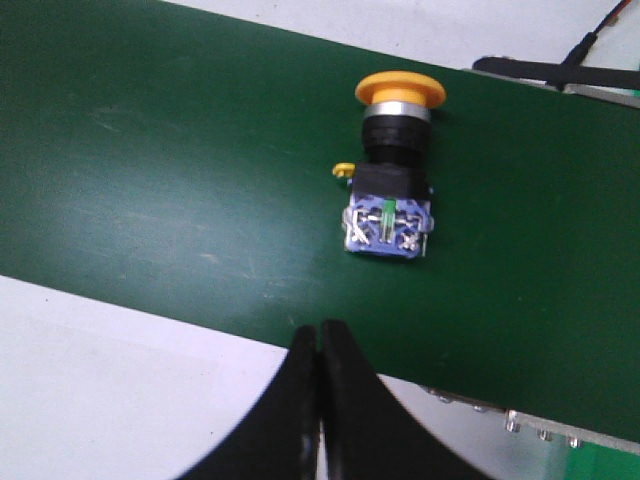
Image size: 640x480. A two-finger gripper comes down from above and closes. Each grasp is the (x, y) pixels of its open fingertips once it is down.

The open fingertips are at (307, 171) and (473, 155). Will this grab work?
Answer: Yes

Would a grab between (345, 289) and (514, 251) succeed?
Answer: No

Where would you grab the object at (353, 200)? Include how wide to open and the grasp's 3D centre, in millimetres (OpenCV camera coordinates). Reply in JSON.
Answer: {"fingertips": [[325, 162], [453, 174]], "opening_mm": 59, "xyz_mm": [33, -28, 228]}

